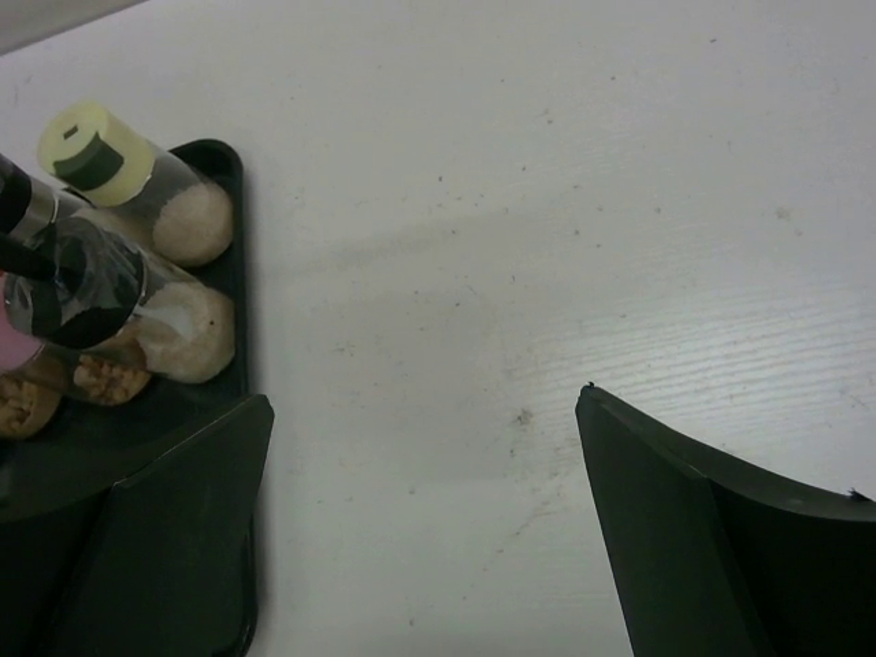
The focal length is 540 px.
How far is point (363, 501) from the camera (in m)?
0.293
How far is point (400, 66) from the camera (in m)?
0.380
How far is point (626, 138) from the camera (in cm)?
31.5
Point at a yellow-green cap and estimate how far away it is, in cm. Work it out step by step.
Location: (86, 149)
Edge pixels: (74, 186), (119, 120)
Size in the image = sqrt((119 - 74)^2 + (186 - 120)^2) = 80 px
Actual size ≈ 4.3 cm
Depth = focal length * actual size / size in the image = 540 * 4.3 / 80 = 29.0 cm
